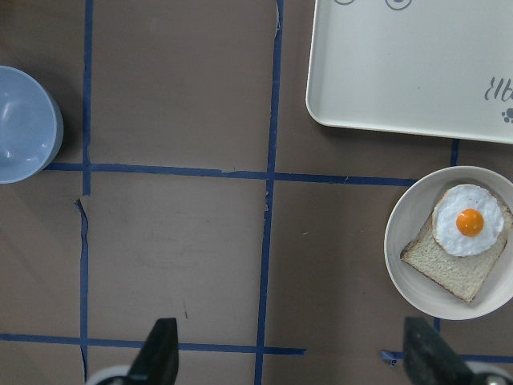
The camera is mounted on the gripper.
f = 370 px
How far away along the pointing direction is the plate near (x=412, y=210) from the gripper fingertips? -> 13.1 inches.
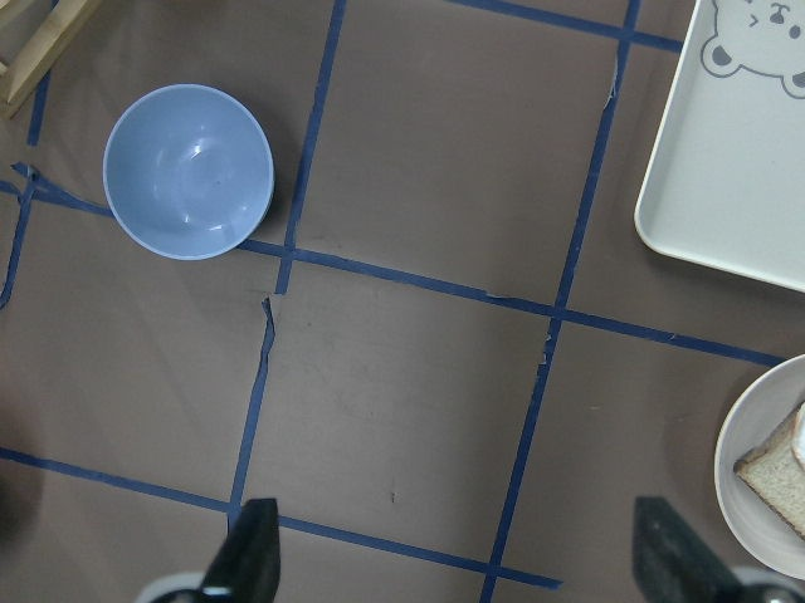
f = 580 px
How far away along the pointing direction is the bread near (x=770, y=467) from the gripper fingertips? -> 12.6 inches.
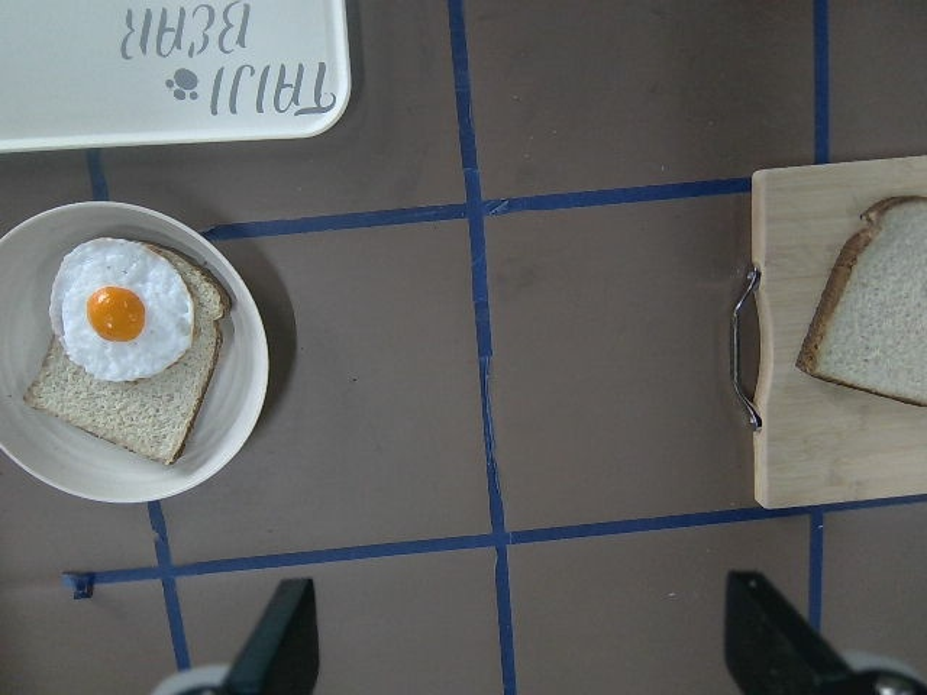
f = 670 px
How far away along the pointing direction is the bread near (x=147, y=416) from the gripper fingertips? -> 11.4 inches.
